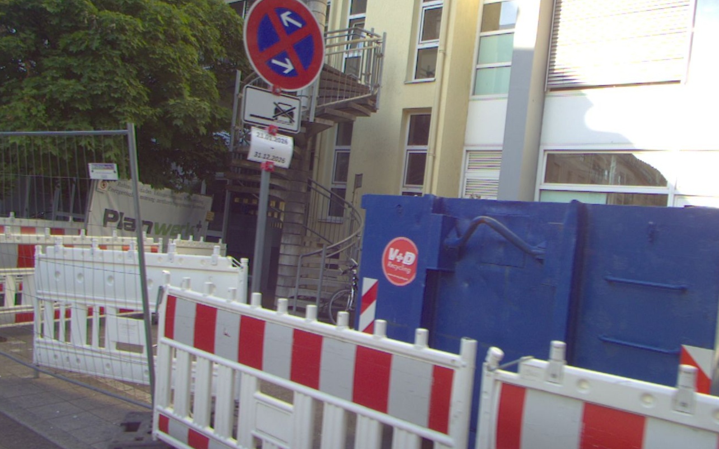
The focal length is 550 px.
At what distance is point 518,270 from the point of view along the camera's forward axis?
10.8 ft

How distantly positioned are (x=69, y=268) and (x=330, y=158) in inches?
321

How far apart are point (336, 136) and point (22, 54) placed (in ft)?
19.4

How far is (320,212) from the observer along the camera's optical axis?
12.3m

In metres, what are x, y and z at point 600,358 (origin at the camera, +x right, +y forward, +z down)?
(1.32, 2.92, 0.70)

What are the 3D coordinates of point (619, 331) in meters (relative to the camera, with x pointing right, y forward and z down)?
(1.40, 2.88, 0.56)

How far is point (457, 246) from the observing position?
3469 millimetres

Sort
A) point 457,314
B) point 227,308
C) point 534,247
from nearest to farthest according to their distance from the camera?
point 534,247 < point 457,314 < point 227,308

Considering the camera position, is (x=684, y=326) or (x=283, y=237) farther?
(x=283, y=237)

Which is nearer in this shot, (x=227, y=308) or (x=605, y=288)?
(x=605, y=288)

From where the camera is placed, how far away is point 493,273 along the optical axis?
3.43 metres

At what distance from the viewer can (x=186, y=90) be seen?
26.8 feet

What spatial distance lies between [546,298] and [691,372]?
2.79 ft

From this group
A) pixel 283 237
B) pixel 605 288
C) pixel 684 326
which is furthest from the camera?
pixel 283 237

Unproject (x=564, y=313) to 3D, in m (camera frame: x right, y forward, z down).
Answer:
(1.11, 2.92, 0.46)

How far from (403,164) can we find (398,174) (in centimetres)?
26

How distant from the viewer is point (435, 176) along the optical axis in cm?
1060

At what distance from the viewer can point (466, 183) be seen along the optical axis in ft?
37.0

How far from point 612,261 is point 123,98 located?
6565 millimetres

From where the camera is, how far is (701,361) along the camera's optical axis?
2548 millimetres

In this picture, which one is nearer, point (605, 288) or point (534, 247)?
point (605, 288)

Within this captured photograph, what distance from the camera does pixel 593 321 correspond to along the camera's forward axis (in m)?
2.97

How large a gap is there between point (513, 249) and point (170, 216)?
7682 millimetres
